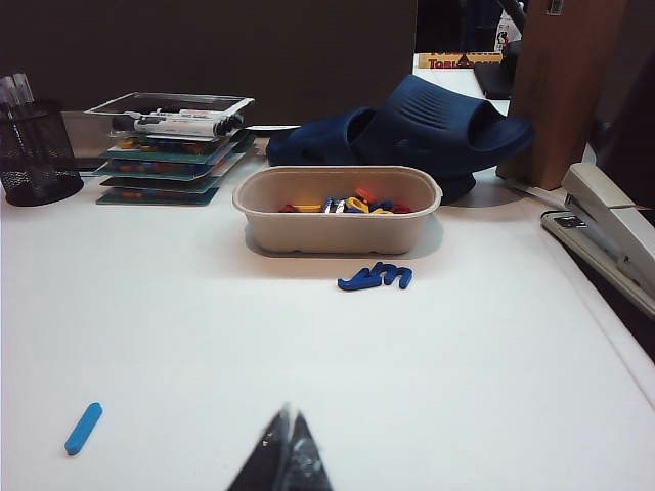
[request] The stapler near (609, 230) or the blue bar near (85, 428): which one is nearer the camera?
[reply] The blue bar.
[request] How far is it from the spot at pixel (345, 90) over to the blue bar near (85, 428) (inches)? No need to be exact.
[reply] Approximately 22 inches.
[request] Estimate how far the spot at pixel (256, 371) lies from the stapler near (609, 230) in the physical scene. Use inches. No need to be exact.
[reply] Approximately 12 inches.
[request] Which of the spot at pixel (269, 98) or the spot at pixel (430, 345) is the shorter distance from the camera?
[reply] The spot at pixel (430, 345).
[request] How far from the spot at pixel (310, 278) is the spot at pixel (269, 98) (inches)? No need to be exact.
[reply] Approximately 15 inches.
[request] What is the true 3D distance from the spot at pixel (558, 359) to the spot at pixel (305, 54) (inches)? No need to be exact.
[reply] Approximately 20 inches.
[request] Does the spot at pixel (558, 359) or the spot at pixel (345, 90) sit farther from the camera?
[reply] The spot at pixel (345, 90).
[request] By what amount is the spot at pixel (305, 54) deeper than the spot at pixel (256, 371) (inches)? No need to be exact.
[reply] Approximately 13 inches.
